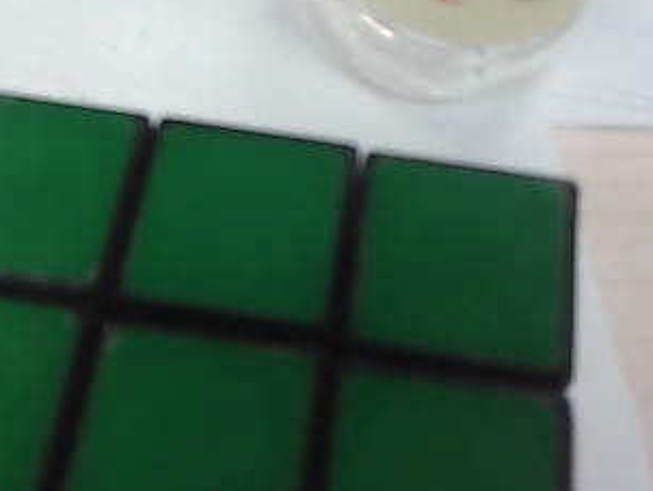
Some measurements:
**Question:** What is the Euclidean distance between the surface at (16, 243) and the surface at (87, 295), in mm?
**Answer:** 7

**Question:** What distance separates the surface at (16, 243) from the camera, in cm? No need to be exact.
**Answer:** 8

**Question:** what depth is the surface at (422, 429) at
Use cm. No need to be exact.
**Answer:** 7

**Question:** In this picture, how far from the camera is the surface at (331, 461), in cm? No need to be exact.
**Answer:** 7

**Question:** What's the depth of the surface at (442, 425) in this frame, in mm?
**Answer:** 74

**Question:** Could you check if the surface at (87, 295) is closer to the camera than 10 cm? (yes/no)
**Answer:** Yes

